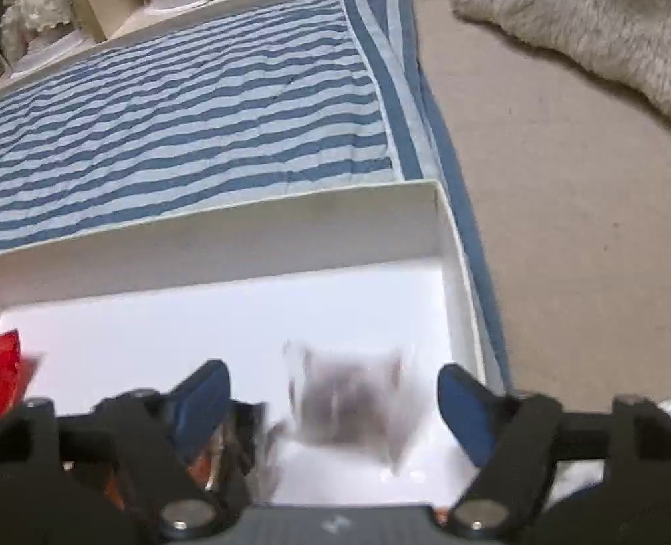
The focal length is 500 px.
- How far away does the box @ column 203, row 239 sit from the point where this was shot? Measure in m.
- About 0.254 m.
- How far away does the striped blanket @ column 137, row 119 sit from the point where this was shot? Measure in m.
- About 0.387 m.
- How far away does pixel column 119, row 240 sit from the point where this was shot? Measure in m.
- About 0.257 m.
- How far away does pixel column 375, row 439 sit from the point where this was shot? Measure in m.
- About 0.202 m.
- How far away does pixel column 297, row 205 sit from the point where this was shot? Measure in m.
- About 0.235 m.
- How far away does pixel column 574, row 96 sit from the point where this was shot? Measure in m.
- About 0.319 m.
